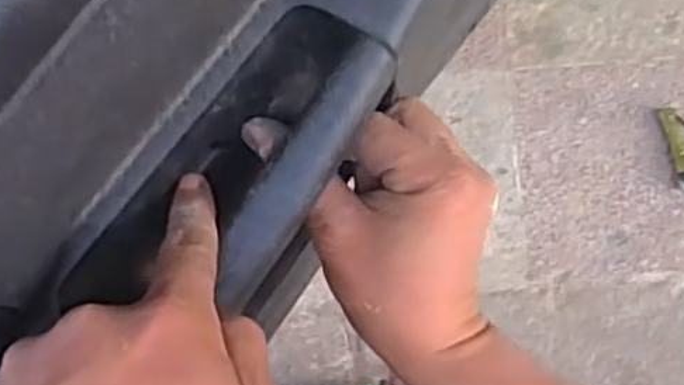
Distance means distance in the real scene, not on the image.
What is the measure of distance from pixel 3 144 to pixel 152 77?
0.07m

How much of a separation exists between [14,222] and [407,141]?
16.7 cm

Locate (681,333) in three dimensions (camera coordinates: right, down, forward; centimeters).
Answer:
(58.1, 24.1, 134.9)

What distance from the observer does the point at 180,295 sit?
0.33 metres

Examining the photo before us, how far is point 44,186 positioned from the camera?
332 mm

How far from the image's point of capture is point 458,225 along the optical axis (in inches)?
15.53

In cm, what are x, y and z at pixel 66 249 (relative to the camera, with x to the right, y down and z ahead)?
(-11.1, 2.5, 37.5)

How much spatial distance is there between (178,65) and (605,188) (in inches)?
45.79

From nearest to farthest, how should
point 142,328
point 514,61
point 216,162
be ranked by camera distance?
point 142,328 → point 216,162 → point 514,61

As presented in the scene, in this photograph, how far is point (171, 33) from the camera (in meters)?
0.33

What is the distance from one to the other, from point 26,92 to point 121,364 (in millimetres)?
95

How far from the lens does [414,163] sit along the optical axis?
1.284 ft

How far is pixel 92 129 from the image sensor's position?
332mm

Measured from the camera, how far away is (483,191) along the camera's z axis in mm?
398

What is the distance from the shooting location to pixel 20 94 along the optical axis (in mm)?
284

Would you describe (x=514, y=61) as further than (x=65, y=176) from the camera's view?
Yes

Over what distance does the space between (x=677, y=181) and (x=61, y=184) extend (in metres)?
1.23

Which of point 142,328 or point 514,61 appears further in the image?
point 514,61

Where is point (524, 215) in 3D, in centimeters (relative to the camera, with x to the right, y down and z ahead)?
(31.5, 3.9, 141.4)

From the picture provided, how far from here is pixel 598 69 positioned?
143.3 centimetres

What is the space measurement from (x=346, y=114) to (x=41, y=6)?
152 mm

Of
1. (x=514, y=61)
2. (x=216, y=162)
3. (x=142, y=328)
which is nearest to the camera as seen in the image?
(x=142, y=328)
